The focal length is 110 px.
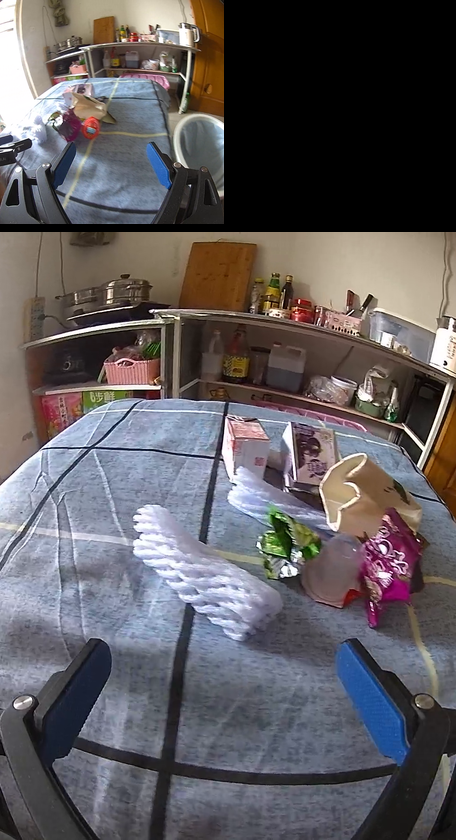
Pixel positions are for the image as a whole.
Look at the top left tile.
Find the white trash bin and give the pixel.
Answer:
(209, 154)

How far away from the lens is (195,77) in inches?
33.24

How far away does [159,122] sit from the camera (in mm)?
236

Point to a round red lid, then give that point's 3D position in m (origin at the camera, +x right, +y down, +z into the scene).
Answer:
(90,127), at (-0.044, 0.032, 0.215)

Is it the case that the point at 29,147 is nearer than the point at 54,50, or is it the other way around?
the point at 29,147

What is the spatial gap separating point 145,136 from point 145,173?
84 mm

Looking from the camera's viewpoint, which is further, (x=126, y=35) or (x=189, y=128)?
(x=126, y=35)

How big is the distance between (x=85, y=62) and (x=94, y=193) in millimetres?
1159

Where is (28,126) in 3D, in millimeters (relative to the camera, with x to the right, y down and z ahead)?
(-284, 46, 279)

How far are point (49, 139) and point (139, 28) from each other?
1.462 meters

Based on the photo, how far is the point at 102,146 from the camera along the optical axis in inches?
7.87

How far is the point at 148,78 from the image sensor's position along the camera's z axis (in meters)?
1.079

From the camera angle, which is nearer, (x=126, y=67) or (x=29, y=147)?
(x=29, y=147)

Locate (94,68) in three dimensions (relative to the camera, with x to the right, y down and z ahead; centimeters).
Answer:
(-19.4, -50.1, 114.9)

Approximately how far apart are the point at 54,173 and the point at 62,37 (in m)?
1.932

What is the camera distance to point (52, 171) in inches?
2.39

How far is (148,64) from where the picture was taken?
1101 mm

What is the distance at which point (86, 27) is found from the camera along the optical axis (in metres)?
1.177

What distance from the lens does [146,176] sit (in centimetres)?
13.9
